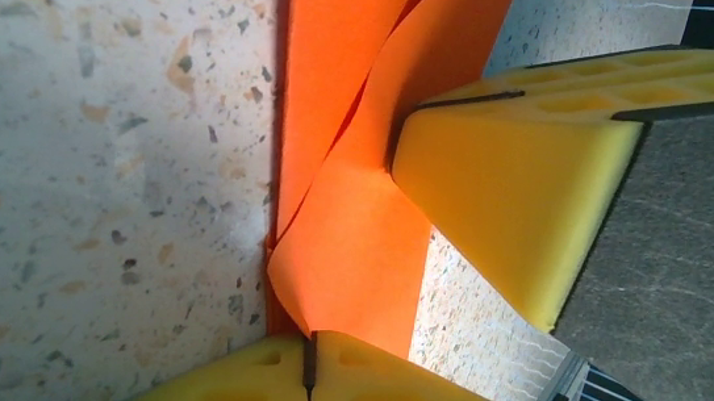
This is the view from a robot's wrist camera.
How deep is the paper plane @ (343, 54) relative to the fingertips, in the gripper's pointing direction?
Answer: 13 millimeters.
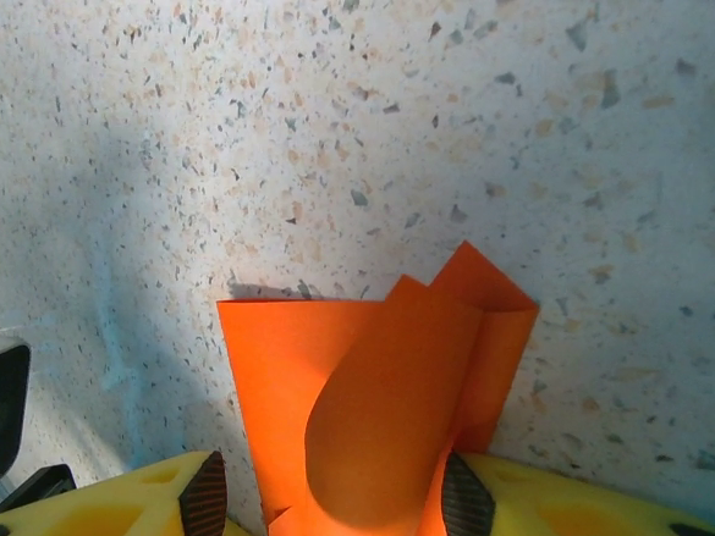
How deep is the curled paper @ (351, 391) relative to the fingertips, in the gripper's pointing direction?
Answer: 13 millimeters.
